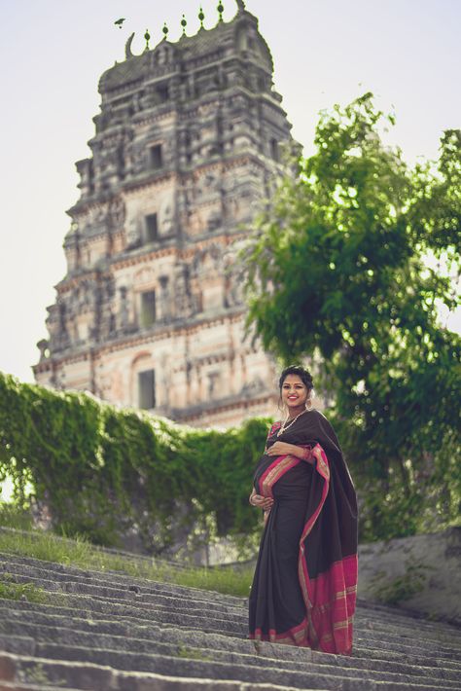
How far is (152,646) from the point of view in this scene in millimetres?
4922

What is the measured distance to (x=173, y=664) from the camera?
4.62m

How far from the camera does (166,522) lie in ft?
57.2

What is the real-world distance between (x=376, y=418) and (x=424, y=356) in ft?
4.70

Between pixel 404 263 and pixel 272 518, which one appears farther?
pixel 404 263

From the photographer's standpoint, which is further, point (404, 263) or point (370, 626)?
point (404, 263)

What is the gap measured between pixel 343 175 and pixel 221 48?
2033cm

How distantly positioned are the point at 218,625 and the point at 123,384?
2567cm

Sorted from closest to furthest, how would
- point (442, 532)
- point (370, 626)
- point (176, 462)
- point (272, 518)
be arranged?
point (272, 518) < point (370, 626) < point (442, 532) < point (176, 462)

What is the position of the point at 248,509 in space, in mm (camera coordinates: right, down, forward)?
(313, 2849, 18484)

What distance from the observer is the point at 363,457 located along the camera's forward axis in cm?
1655

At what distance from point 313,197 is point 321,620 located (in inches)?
438

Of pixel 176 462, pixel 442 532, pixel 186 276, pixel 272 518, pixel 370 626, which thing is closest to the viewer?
pixel 272 518

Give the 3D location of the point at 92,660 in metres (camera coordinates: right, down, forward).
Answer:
(-0.57, 1.29, 4.38)

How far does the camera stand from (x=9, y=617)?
4926mm

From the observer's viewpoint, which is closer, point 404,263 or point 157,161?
point 404,263

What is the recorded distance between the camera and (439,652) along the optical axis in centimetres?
823

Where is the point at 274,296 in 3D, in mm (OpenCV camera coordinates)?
(705, -782, 16938)

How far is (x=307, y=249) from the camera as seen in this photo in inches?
637

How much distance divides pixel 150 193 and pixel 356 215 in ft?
62.8

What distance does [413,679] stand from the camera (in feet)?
20.4

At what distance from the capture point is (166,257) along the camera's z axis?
3294cm

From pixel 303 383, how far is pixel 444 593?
24.1ft
